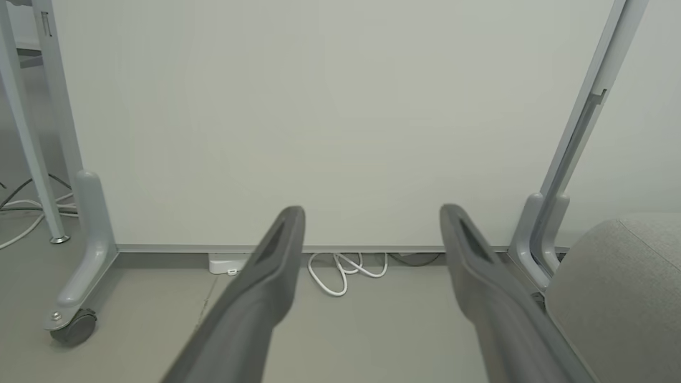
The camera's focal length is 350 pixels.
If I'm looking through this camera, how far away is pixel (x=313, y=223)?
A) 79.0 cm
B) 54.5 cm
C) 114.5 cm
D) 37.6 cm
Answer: A
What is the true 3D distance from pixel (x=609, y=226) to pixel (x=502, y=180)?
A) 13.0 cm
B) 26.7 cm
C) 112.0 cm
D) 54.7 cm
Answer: B
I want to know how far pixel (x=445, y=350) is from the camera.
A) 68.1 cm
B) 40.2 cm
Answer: A
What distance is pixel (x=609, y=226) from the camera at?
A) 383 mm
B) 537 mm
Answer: B
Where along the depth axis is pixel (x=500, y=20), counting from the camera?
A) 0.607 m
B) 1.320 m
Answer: A
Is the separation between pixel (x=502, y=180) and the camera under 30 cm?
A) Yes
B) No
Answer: B
